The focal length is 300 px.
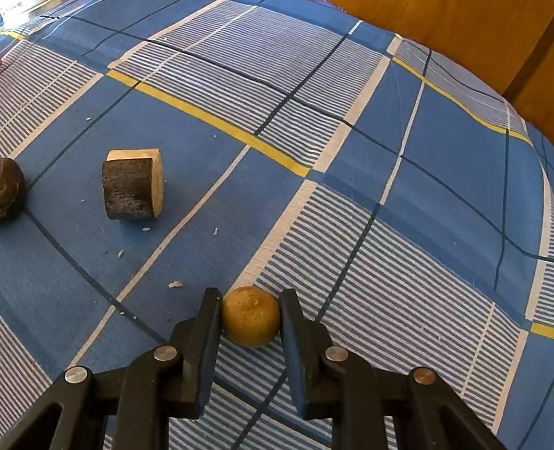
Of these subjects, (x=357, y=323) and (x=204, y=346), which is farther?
(x=357, y=323)

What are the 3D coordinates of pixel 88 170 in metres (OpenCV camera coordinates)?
(-0.105, -0.031, 0.139)

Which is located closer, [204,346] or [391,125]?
[204,346]

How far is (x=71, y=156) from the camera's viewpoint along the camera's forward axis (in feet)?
0.46

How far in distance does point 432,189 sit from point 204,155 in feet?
0.45

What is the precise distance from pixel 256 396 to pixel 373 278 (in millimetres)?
76

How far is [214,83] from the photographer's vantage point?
0.579 ft

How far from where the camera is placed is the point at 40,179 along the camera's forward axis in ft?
0.43

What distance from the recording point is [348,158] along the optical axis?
16.4 centimetres

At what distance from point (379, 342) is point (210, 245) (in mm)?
91

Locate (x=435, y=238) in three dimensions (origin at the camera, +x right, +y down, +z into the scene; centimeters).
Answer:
(9.0, 0.8, 15.0)

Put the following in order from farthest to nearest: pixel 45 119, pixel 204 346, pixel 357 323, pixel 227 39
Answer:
pixel 227 39 → pixel 45 119 → pixel 357 323 → pixel 204 346

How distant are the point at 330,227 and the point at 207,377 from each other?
9.2 cm

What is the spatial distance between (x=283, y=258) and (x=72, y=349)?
10.7cm

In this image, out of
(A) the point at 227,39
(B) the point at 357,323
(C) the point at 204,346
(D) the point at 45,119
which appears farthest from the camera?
(A) the point at 227,39

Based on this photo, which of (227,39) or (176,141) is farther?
(227,39)

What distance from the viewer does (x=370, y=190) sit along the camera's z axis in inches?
6.16

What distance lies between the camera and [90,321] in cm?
10.8

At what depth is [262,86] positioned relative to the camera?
18.0 centimetres

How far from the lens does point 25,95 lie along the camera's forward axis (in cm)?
15.6

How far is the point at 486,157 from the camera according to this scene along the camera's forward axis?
186 millimetres

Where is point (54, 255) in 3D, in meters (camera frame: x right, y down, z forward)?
(-0.111, 0.016, 0.116)
